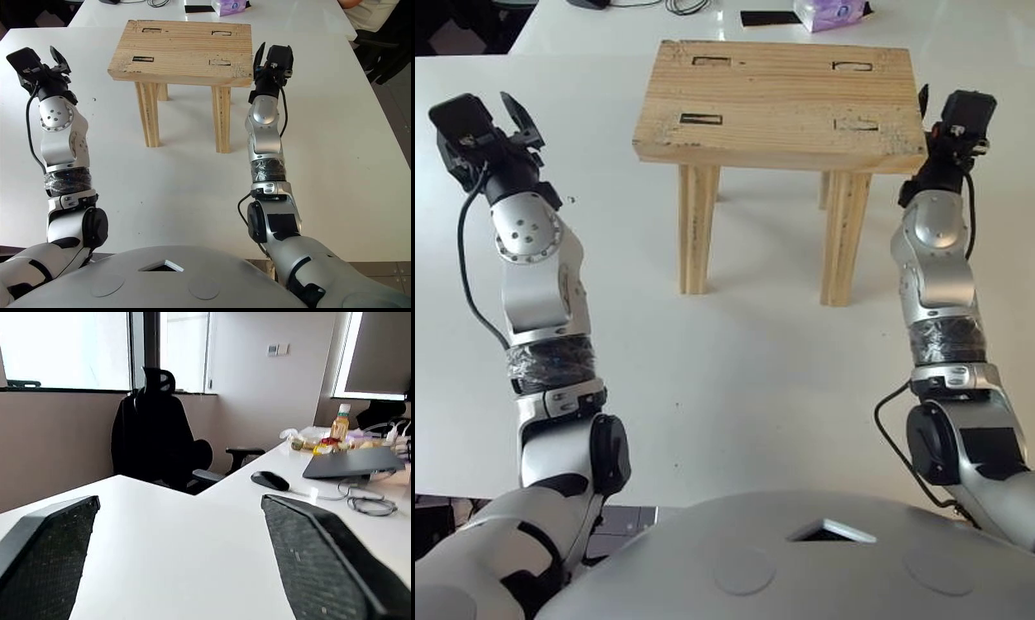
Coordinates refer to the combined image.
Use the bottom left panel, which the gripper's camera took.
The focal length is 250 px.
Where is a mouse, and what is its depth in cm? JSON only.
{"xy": [272, 480], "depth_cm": 64.6}
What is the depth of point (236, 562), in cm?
36.4
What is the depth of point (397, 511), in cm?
54.9
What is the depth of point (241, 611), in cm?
28.3
